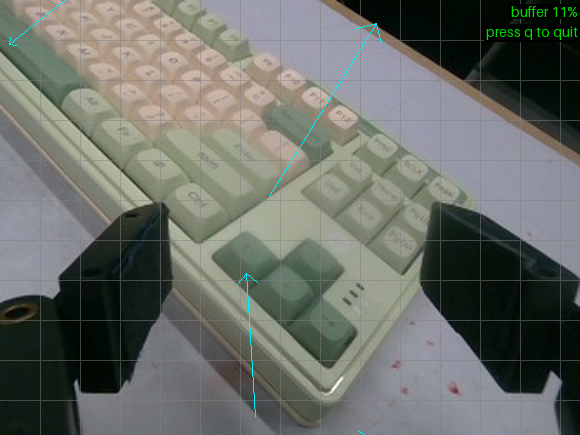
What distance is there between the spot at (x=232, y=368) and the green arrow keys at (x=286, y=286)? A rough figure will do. 4 centimetres
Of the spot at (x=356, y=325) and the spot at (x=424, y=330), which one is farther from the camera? the spot at (x=424, y=330)
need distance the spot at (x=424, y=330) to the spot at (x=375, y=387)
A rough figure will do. 4 centimetres
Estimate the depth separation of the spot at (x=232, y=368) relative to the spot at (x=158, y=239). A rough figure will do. 6 centimetres
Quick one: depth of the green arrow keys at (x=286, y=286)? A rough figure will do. 14 centimetres
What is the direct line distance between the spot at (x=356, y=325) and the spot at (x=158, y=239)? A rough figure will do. 9 centimetres
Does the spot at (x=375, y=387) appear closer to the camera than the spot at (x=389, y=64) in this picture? yes
